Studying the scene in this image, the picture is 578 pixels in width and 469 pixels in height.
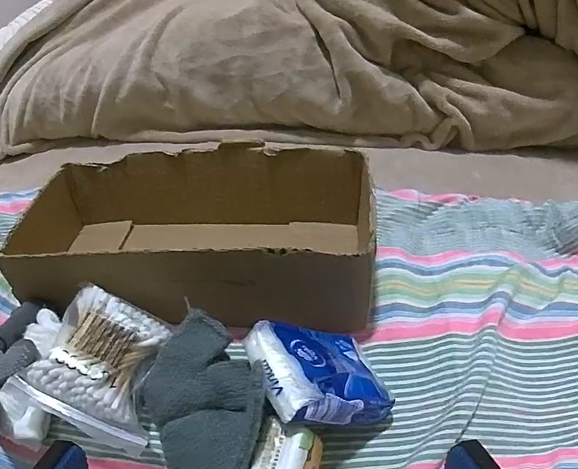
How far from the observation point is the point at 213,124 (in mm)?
552

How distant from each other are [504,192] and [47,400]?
1.554 ft

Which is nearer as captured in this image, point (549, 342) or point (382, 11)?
point (549, 342)

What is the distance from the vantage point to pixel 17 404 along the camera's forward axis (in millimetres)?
214

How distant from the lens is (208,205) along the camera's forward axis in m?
0.36

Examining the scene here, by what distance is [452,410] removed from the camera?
8.42 inches

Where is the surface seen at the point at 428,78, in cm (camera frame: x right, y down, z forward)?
(16.9, -19.7, 49.8)

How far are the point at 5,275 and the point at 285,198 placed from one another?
0.722 feet

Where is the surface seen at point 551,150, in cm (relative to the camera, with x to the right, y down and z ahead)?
(37.2, -13.5, 54.4)

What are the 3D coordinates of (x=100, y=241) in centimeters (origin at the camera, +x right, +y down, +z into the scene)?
(-16.2, 0.2, 35.7)

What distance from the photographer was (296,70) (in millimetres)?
499

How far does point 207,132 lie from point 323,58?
0.572 ft

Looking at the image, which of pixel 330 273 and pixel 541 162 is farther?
pixel 541 162

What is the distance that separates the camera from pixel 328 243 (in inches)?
13.30

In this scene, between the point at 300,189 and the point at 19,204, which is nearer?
the point at 300,189

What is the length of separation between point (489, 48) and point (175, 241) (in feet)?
1.41

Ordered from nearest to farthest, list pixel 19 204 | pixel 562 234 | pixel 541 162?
pixel 562 234 → pixel 19 204 → pixel 541 162

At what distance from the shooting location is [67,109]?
0.55 m

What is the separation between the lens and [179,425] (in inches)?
8.00

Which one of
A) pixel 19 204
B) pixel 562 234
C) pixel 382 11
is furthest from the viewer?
pixel 382 11

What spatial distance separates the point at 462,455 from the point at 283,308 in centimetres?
16.8

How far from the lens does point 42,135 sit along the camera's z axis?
58.8 centimetres

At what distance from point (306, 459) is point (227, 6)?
0.54 meters
